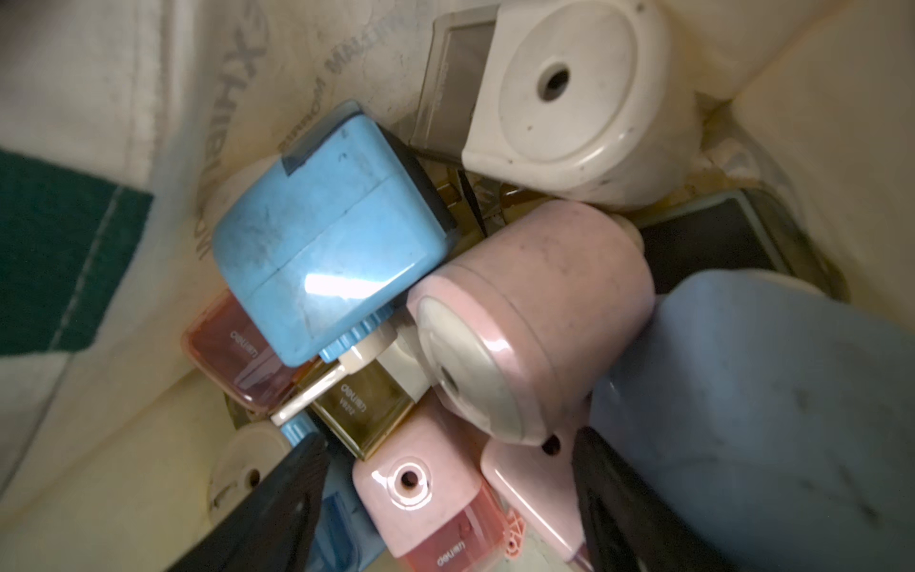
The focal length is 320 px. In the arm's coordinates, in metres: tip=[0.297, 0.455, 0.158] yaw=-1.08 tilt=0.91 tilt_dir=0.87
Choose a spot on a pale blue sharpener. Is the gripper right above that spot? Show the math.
Pale blue sharpener: at (341, 227)
Spot straight below the gripper: (501, 439)
Offset right in the image ≈ -0.025 m
Offset up in the image ≈ 0.063 m
Image right, in the arm's axes = (cos(yaw), sin(yaw)) = (cos(-1.08), sin(-1.08)) = (0.471, -0.882)
Image up, in the arm's axes = (-sin(yaw), cos(yaw)) = (0.882, 0.471)
Move = offset right × image right + offset up × image up = -0.025 × (0.471, -0.882) + 0.063 × (0.882, 0.471) = (0.044, 0.052) m
Goal = tip + move = (0.297, 0.455) + (0.044, 0.052) = (0.341, 0.507) m
Distance to move = √(0.044² + 0.052²) = 0.068 m
Lined up (within 0.02 m)? 0.068 ≥ 0.02, so no
